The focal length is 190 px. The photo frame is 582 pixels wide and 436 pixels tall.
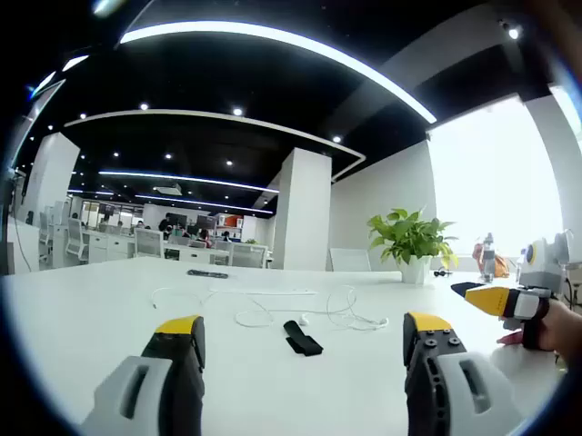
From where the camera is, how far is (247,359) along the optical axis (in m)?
0.161

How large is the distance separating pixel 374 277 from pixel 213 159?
423.7cm

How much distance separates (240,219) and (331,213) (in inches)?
111.14

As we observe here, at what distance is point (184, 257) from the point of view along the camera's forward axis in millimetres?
2040

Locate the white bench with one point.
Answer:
(81, 317)

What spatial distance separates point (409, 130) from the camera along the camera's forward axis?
7.608 feet

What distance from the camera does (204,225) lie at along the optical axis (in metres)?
4.399

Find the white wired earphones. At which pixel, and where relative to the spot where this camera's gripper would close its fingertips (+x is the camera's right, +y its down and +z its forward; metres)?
(273, 313), offset (-0.046, 0.102, 0.199)

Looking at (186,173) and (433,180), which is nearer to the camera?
(433,180)

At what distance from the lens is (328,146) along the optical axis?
3217mm

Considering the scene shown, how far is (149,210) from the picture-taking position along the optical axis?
4862mm

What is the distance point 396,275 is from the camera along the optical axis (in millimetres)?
1002

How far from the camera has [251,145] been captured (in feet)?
11.202

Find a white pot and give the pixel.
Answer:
(416, 271)

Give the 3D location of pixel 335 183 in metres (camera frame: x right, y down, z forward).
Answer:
(0.808, -1.070, 4.259)

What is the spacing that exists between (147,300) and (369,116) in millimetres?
2991

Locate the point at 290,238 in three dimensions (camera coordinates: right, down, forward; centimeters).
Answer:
(-14.2, 13.4, 296.3)

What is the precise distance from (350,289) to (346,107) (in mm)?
2546

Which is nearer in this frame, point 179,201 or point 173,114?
point 173,114

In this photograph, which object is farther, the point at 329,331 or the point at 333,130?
the point at 333,130
